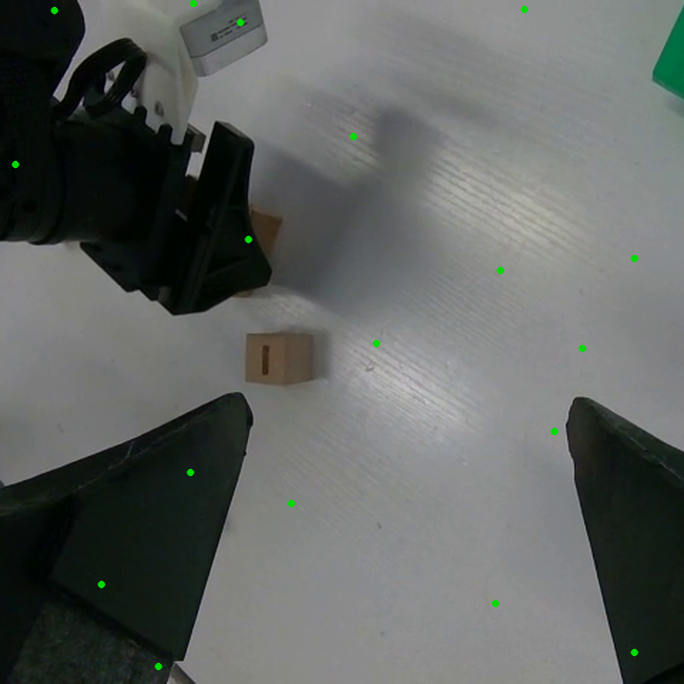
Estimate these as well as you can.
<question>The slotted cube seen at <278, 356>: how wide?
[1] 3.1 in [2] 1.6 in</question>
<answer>[2] 1.6 in</answer>
